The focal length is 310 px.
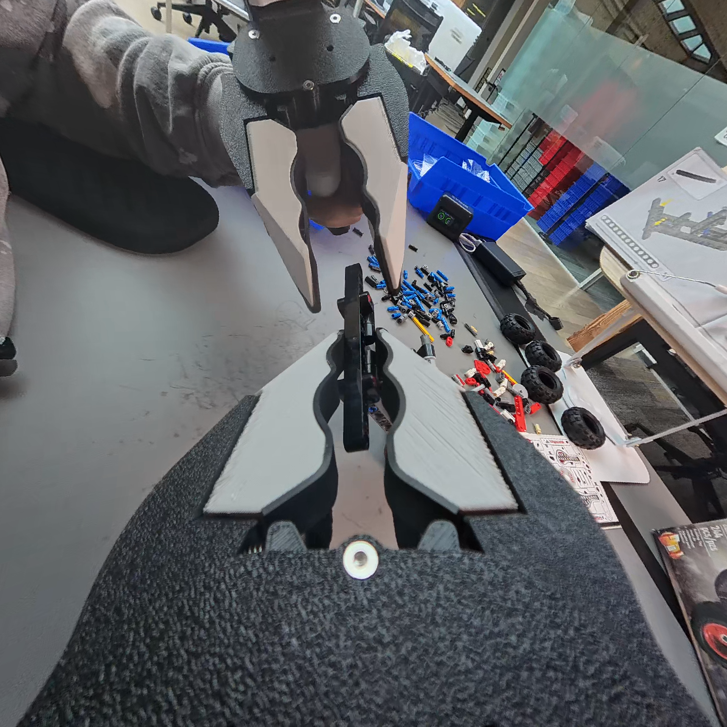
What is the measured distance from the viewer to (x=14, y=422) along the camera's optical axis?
16.5 centimetres

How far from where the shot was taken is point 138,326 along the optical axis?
226 millimetres

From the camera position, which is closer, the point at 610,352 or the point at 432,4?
the point at 610,352

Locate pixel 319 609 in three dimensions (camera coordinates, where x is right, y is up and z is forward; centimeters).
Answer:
(-0.7, -3.7, 4.6)

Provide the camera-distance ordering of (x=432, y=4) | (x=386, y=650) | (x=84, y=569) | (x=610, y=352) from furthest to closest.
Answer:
(x=432, y=4)
(x=610, y=352)
(x=84, y=569)
(x=386, y=650)

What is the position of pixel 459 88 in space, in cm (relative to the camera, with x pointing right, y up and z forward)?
(82.0, 234.6, 260.5)

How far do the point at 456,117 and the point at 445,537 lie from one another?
6299mm

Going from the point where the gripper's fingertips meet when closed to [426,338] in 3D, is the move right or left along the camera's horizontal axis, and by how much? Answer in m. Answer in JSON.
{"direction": "right", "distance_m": 0.063}

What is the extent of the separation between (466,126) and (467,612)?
151.90 inches

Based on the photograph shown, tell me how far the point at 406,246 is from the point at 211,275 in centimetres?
33.2

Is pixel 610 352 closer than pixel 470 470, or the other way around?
pixel 470 470

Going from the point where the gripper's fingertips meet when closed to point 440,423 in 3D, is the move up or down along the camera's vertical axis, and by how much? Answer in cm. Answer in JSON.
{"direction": "down", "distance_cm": 3.1}

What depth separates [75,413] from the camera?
0.18m

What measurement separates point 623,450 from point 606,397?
223.7 centimetres

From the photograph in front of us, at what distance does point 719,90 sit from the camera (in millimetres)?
2842

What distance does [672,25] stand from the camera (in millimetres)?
3248

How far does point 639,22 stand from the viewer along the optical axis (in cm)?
347.5

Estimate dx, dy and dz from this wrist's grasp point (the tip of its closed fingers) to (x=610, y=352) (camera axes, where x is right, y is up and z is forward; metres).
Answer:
(1.444, 0.051, 1.630)

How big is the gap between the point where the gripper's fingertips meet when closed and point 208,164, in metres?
0.25

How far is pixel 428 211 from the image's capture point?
0.65 m

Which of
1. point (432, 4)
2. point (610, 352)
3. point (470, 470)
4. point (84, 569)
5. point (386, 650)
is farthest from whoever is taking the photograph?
point (432, 4)

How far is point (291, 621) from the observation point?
45 mm

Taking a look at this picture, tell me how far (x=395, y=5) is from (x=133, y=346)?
358.1cm

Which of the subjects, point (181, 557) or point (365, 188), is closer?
point (181, 557)

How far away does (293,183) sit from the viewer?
155 millimetres

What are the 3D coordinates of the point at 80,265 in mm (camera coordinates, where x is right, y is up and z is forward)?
(-216, 75, 233)

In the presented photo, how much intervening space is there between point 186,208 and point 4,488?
0.847ft
